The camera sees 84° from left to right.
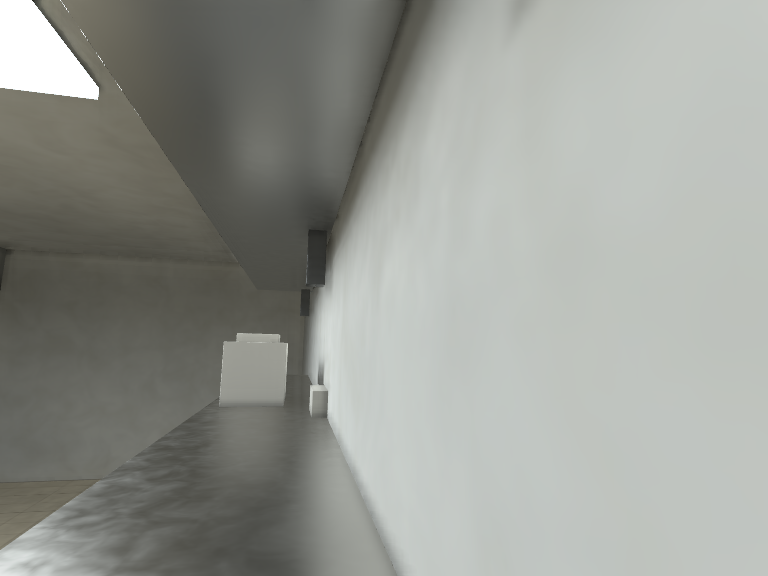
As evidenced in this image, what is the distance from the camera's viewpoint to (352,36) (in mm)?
689

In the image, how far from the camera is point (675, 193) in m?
0.158

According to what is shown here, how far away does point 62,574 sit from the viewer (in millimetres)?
500

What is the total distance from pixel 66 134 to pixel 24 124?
20.2 centimetres

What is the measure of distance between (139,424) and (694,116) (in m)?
7.306

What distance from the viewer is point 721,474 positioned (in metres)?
0.136

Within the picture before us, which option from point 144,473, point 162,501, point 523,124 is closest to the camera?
point 523,124

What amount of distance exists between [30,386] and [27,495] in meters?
1.462

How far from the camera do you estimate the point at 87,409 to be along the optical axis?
6038 millimetres

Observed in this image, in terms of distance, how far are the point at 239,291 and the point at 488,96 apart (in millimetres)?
6767

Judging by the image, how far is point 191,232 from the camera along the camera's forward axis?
4950mm

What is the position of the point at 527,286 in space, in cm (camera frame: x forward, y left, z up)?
(25.7, -8.7, 0.1)

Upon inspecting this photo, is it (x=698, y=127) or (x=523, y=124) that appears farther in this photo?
(x=523, y=124)

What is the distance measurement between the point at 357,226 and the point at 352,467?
55.0 cm

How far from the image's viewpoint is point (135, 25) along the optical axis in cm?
67.5

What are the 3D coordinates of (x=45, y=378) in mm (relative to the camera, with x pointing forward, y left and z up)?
(5982, 4762, -1273)

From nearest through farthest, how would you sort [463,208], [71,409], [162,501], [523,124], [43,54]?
1. [523,124]
2. [463,208]
3. [162,501]
4. [43,54]
5. [71,409]

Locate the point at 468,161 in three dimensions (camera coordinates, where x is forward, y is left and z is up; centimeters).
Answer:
(35.8, -7.1, 10.7)

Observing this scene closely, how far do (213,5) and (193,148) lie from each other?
52.8 centimetres

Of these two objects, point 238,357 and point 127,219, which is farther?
point 127,219

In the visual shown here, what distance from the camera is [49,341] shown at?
605.0 centimetres

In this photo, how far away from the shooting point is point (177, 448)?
1.103 m

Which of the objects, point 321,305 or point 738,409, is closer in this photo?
point 738,409
